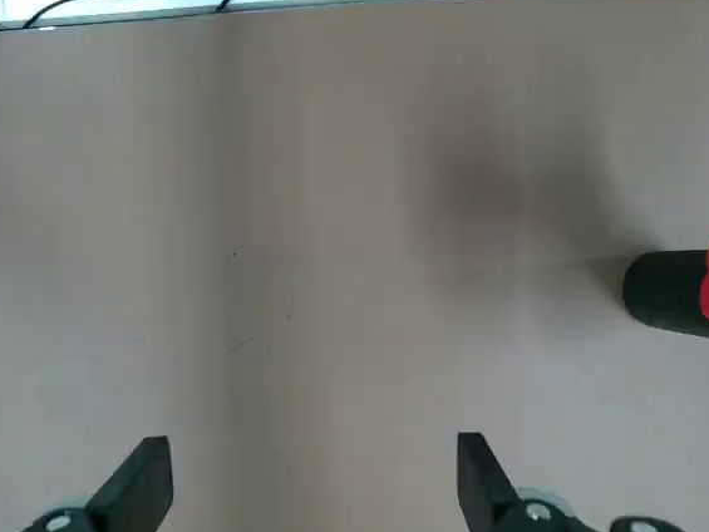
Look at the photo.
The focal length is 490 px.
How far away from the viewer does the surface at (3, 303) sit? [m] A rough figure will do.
0.60 meters from the camera.
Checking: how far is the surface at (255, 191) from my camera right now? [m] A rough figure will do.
0.60 meters, roughly.
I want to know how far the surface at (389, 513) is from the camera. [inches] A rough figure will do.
24 inches, roughly.
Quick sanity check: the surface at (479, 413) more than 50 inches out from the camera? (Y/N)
N.
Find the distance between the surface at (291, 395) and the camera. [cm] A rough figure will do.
60 centimeters or so.
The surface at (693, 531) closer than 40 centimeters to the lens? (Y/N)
N.
